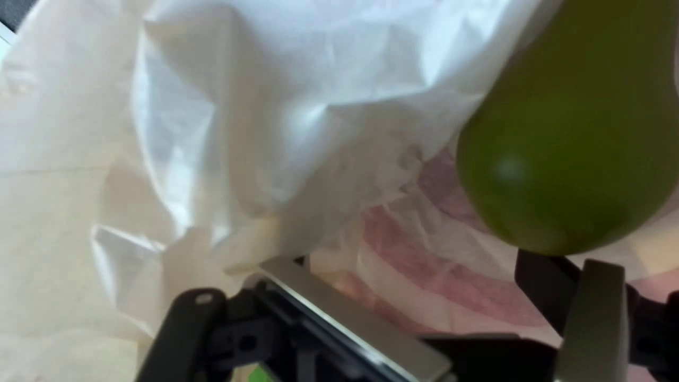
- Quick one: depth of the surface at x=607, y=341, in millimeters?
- 85 mm.
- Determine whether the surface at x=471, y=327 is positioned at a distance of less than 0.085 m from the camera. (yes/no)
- No.
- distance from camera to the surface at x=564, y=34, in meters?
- 0.101 m.
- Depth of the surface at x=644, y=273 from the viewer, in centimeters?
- 16.9 cm.
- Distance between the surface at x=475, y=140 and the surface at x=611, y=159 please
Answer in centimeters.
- 3.4 cm.
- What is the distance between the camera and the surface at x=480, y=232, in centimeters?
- 18.9 cm.
